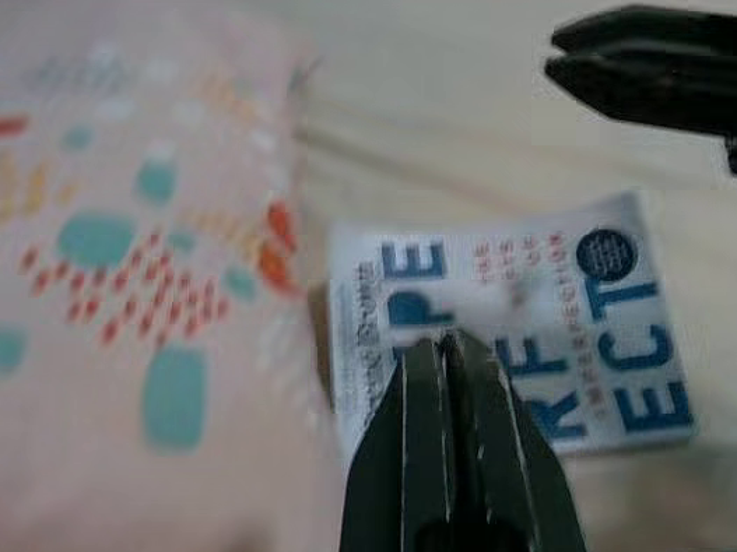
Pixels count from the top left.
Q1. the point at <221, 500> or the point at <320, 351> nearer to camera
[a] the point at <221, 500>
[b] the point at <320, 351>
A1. a

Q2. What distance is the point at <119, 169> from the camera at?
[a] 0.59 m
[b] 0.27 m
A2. b

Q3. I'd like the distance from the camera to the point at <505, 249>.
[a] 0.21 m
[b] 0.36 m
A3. b

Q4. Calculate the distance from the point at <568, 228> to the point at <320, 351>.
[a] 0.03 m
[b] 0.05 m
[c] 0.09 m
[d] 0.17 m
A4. d

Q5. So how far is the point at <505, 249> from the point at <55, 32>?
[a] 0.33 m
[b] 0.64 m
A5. a

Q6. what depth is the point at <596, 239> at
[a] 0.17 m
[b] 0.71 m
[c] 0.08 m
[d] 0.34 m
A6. d

